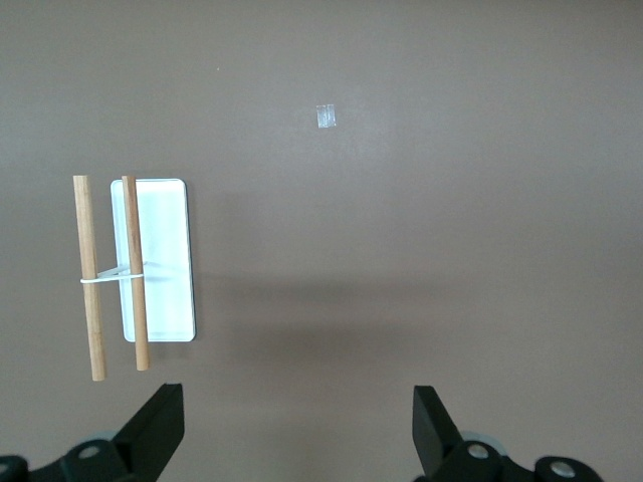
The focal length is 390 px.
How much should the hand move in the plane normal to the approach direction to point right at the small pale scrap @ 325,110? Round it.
Go 1 cm to the right and 21 cm up.
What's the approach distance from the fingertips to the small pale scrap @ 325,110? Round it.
It's 39 cm.
